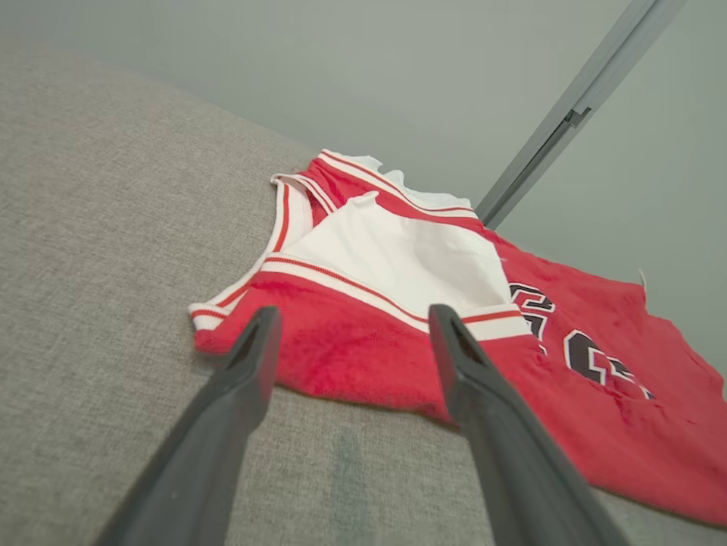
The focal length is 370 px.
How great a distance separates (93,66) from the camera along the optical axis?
296mm

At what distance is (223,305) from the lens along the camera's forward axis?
6.12 inches

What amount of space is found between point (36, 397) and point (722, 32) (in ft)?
2.770

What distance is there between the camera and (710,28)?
519 millimetres

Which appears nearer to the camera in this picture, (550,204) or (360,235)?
(360,235)

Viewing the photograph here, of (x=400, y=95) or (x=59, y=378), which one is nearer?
(x=59, y=378)

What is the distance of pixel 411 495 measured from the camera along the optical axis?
5.37 inches

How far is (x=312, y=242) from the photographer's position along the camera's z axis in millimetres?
200

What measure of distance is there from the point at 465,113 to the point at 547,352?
47.7 centimetres

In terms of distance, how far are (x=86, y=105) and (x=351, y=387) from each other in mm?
253

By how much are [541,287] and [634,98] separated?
48.0cm

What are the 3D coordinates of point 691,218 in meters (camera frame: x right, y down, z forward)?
(0.632, -0.105, 0.698)

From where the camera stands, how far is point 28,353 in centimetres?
11.7

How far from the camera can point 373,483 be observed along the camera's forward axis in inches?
5.27

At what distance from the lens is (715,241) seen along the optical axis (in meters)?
0.724

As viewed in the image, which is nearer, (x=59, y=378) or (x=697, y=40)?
(x=59, y=378)

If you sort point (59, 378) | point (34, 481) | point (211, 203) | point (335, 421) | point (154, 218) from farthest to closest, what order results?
point (211, 203) → point (154, 218) → point (335, 421) → point (59, 378) → point (34, 481)

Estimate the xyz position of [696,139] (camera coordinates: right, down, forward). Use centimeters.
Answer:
(56.3, -22.6, 61.3)

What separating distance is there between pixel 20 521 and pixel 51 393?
36 millimetres

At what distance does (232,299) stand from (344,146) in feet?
1.736

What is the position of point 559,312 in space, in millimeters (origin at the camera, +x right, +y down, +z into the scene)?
(144, 29, 271)

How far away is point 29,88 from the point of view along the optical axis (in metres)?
0.230

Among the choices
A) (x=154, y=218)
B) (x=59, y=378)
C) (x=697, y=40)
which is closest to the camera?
(x=59, y=378)
